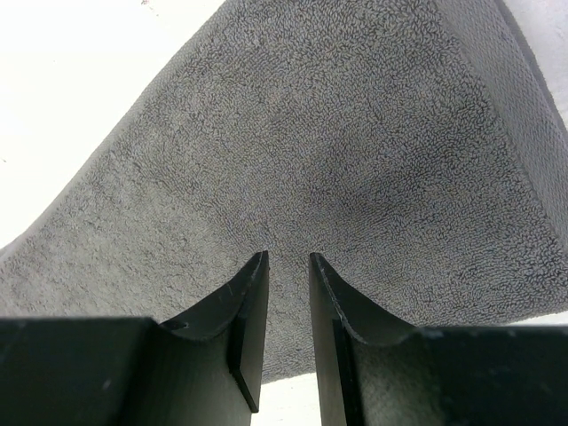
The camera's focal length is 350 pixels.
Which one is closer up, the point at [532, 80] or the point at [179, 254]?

the point at [532, 80]

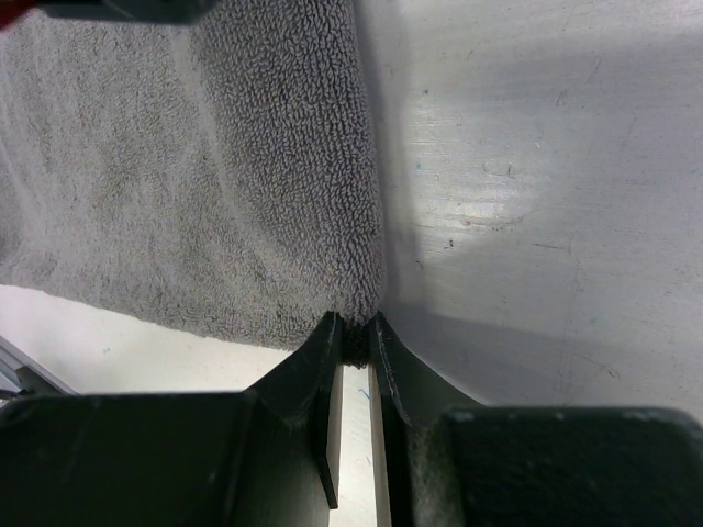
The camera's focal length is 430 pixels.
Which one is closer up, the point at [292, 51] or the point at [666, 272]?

the point at [666, 272]

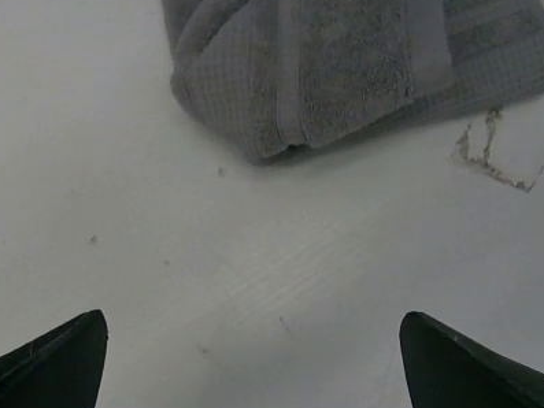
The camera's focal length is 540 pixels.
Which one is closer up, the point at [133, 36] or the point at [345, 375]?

the point at [345, 375]

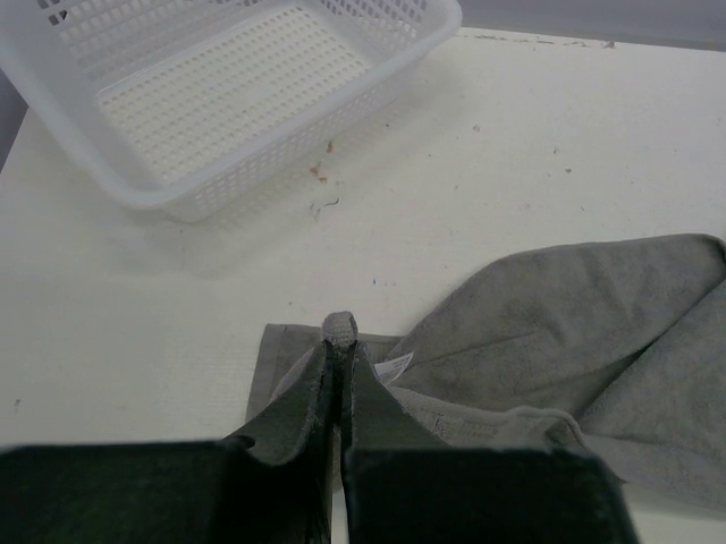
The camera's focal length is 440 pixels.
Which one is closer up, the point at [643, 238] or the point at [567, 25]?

the point at [643, 238]

